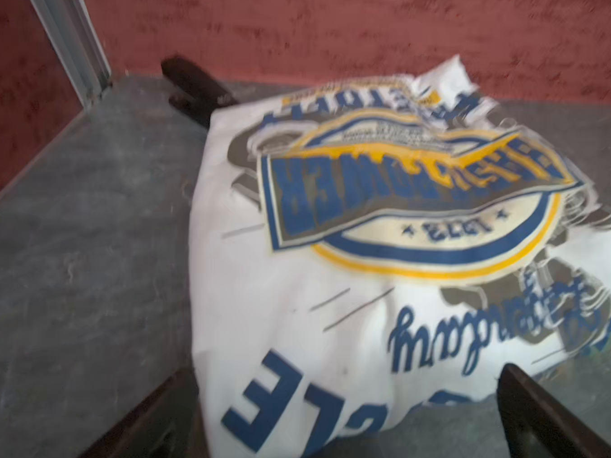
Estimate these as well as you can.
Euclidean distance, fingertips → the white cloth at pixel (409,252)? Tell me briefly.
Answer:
Around 6.1 centimetres to the white cloth.
